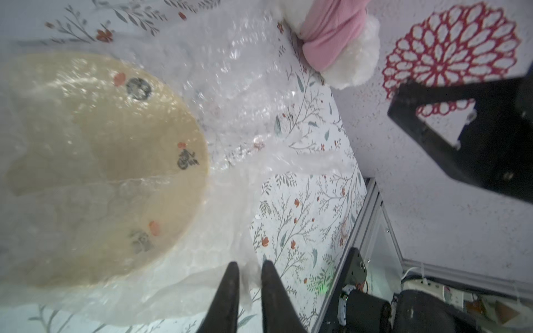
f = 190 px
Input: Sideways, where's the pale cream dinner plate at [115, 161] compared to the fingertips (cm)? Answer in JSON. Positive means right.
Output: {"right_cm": -10.5}
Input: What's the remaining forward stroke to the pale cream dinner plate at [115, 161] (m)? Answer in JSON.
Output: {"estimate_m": 0.066}
